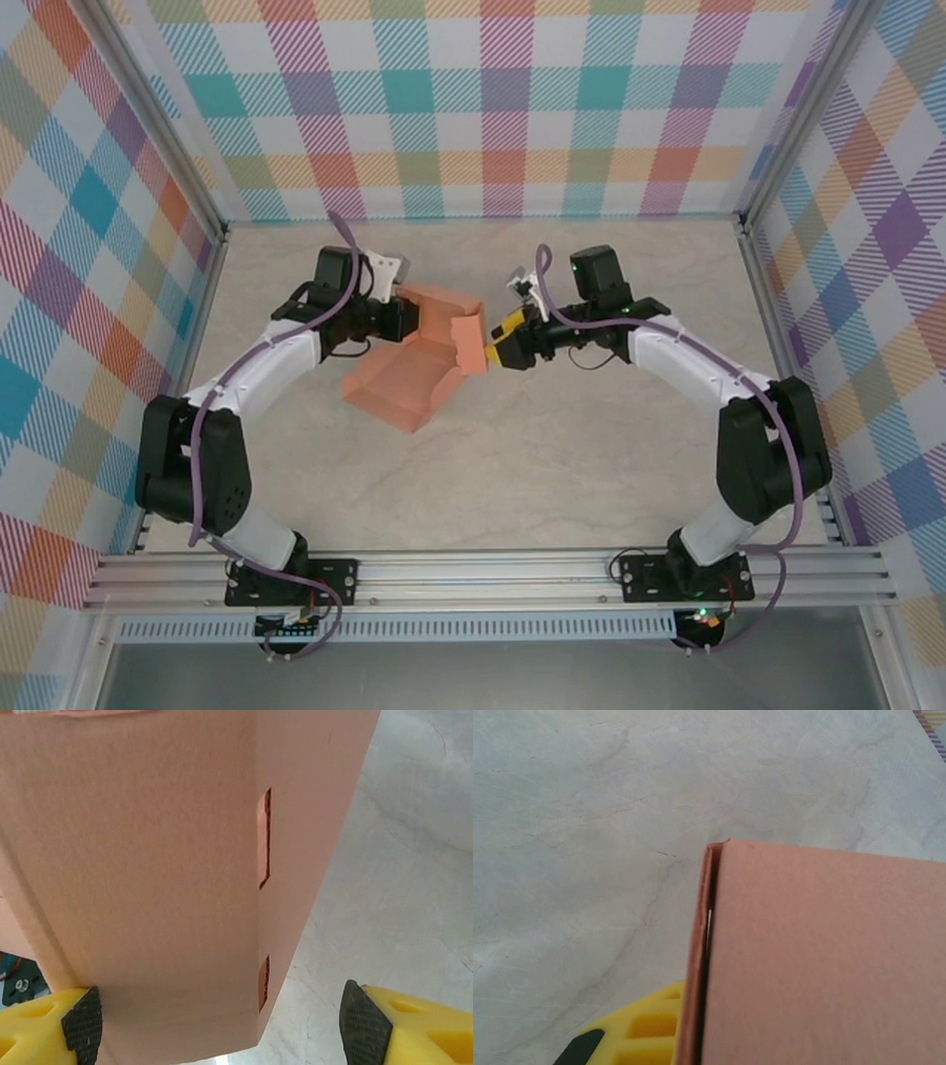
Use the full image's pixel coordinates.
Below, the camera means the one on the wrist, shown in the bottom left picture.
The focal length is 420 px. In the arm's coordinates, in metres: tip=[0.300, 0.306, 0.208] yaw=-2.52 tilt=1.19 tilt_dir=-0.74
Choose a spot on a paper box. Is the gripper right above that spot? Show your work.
Paper box: at (197, 809)
Going straight down, the gripper lands at: (262, 1035)
Gap right in the picture ≈ 0.018 m, ignoring height (the point only appears left of the landing spot because of the viewpoint)
Gap up in the picture ≈ 0.019 m
Picture right, in the arm's axes = (cos(yaw), sin(yaw)) = (cos(-2.52), sin(-2.52)) = (-0.813, -0.582)
Picture up, in the arm's axes = (-sin(yaw), cos(yaw)) = (0.582, -0.813)
Move = gap right · picture right + gap up · picture up = 0.018 · (-0.813, -0.582) + 0.019 · (0.582, -0.813) = (-0.004, -0.026) m
New position = tip + move = (0.300, 0.306) + (-0.004, -0.026) = (0.296, 0.280) m
Length of the move = √((-0.004)² + (-0.026)²) = 0.026 m
Lined up (within 0.02 m)? 0.026 ≥ 0.02, so no
